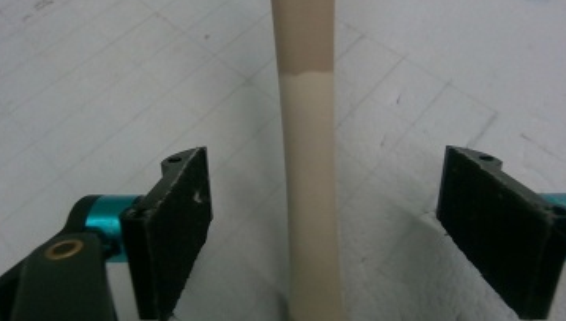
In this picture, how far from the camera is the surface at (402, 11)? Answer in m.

The camera is 0.145m from the surface at (402, 11).

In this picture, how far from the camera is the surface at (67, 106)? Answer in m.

The camera is 0.132m from the surface at (67, 106).

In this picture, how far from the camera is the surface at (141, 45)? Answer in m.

The camera is 0.144m from the surface at (141, 45).

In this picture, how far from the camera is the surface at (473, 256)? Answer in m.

The camera is 0.078m from the surface at (473, 256).

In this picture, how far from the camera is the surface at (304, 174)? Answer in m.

The camera is 0.108m from the surface at (304, 174).

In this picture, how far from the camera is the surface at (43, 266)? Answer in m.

The camera is 0.055m from the surface at (43, 266).

